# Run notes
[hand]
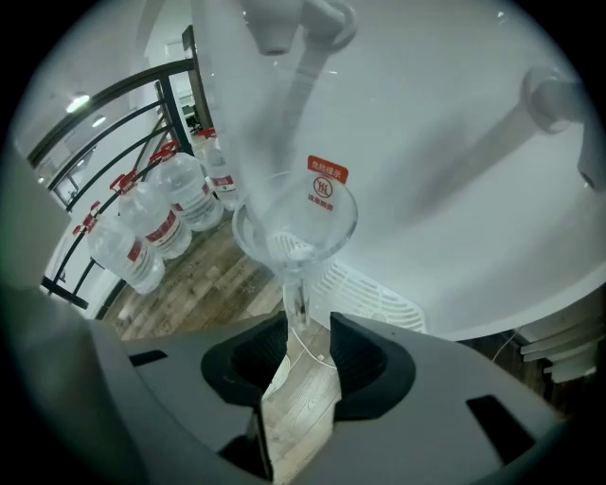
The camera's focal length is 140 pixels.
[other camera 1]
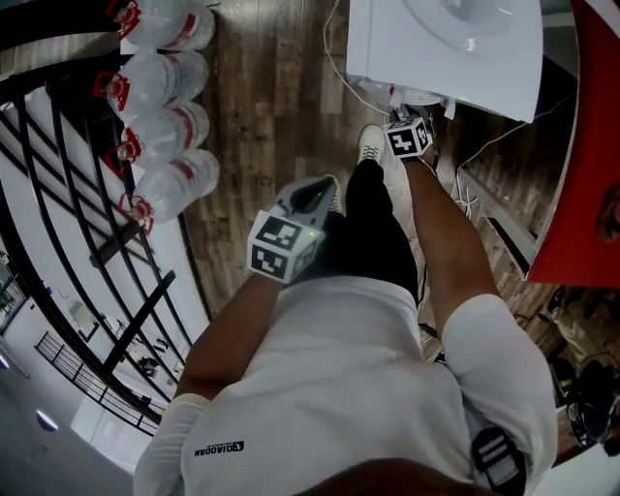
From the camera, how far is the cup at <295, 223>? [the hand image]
15.1cm
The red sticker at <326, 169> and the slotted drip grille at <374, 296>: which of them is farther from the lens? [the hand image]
the slotted drip grille
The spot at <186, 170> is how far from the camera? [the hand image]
56.1cm
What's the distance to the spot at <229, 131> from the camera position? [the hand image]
8.9cm
